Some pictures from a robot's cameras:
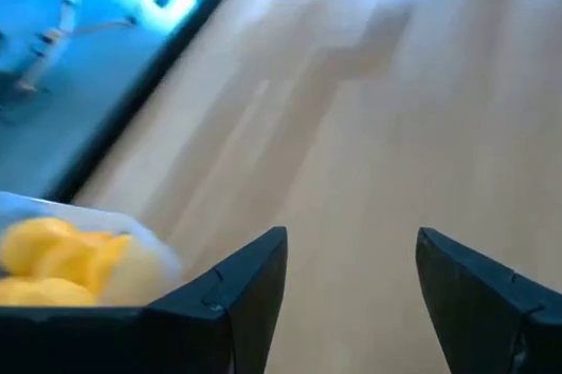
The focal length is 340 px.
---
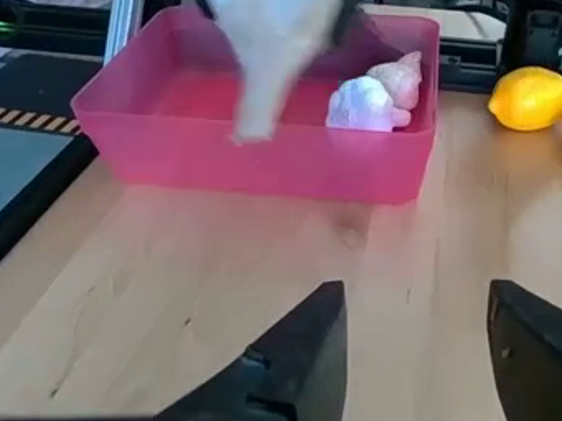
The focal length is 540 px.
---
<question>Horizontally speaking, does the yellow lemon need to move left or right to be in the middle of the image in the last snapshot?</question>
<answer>left</answer>
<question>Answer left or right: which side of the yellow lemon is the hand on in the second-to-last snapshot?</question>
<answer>right</answer>
